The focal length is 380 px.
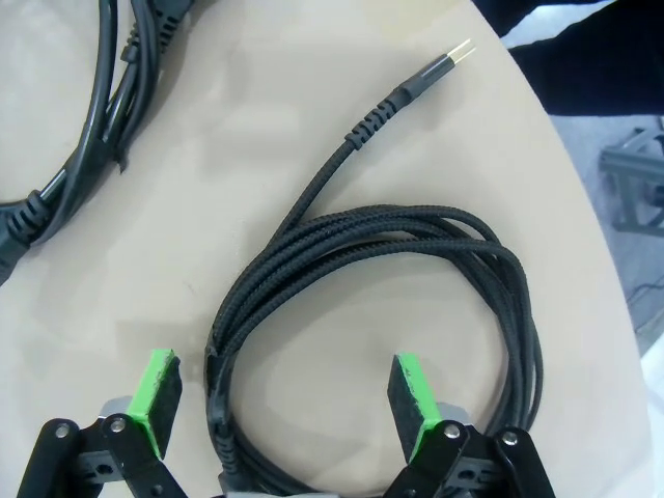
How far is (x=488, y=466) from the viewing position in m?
0.08

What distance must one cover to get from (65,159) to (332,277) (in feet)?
0.38

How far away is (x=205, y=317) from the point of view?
141 mm

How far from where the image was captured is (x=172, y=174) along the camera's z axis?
125mm

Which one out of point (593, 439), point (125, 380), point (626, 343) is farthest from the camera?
point (593, 439)

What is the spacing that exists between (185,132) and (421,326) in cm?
11.8

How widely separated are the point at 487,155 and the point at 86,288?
0.17m

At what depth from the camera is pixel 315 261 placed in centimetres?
13.2

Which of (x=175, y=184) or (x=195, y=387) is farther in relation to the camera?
(x=195, y=387)

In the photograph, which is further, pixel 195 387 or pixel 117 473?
pixel 195 387

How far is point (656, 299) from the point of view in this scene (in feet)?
4.02

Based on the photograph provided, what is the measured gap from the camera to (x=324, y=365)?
0.15m

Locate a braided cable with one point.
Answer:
(415, 217)

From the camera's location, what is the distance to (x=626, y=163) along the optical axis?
3.066ft

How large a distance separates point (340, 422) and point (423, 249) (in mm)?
87

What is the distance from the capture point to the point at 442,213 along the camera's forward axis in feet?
0.42

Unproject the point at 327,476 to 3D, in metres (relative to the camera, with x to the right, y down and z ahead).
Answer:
(-0.003, 0.111, 0.169)

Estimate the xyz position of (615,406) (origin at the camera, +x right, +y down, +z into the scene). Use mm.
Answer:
(189, 99, 187)
